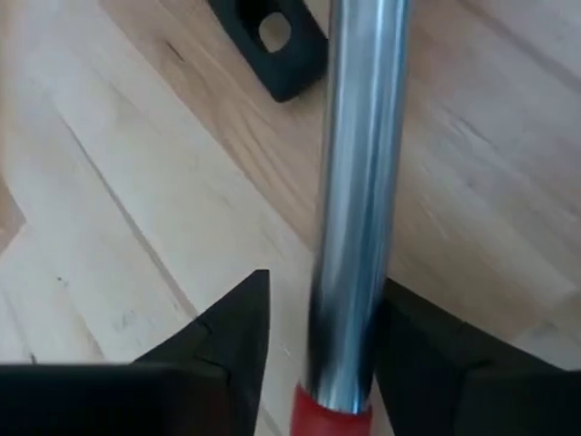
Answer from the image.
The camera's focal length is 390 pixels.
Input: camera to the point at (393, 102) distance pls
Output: 3.1 inches
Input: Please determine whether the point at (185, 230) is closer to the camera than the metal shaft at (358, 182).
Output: no
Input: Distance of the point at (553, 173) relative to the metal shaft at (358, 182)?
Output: 2.0 inches
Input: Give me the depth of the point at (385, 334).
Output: 3.4 inches
